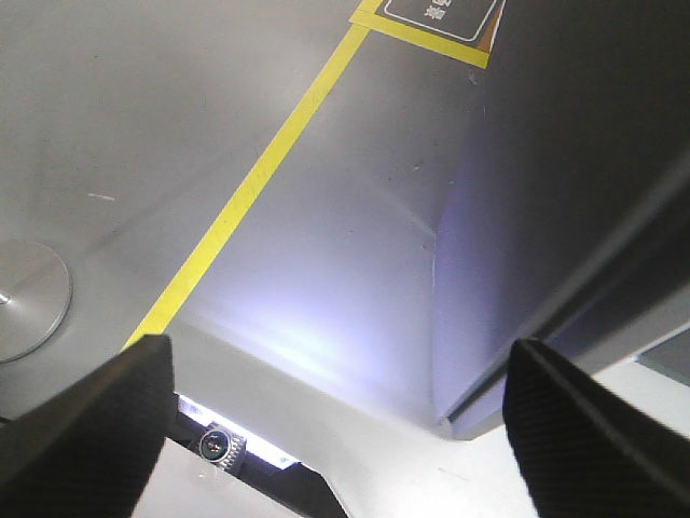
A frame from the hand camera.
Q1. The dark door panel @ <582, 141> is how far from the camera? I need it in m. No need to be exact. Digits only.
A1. 0.38

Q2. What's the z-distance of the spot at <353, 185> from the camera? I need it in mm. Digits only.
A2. 1287

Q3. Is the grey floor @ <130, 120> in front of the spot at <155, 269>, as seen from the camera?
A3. No

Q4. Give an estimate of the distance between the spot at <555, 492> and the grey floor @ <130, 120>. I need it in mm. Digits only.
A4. 1478

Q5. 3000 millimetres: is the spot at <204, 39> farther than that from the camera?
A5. No

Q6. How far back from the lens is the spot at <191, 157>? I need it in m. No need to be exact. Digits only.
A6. 1.33

